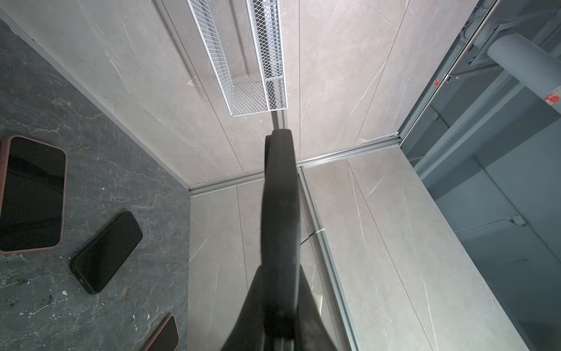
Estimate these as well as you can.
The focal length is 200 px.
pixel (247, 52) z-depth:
45.7 cm.
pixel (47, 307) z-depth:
27.7 cm.
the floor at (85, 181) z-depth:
37.2 cm.
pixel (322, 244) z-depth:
70.0 cm.
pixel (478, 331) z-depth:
56.2 cm.
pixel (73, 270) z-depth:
31.5 cm.
